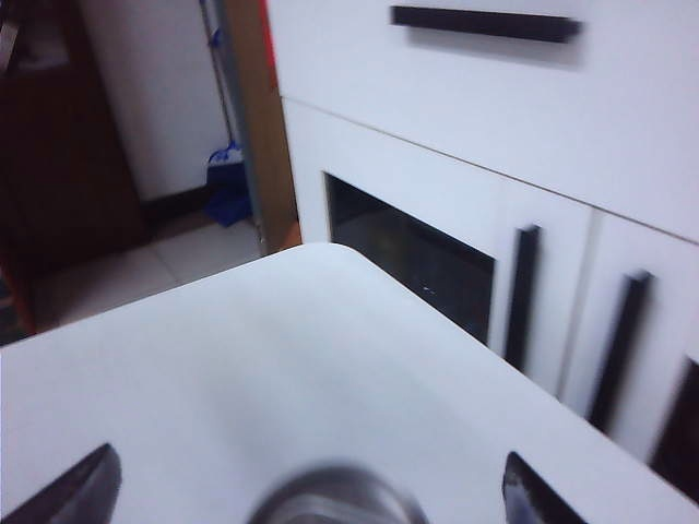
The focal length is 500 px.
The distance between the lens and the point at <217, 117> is 221 cm.
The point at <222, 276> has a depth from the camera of 47 cm.
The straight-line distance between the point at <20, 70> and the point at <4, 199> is 47 cm.
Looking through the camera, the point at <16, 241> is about 191 cm away.
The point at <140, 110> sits 202 cm from the camera.
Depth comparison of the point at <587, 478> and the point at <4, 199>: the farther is the point at <4, 199>.
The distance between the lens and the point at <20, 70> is 172 cm.
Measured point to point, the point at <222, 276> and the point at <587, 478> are 34 cm apart.
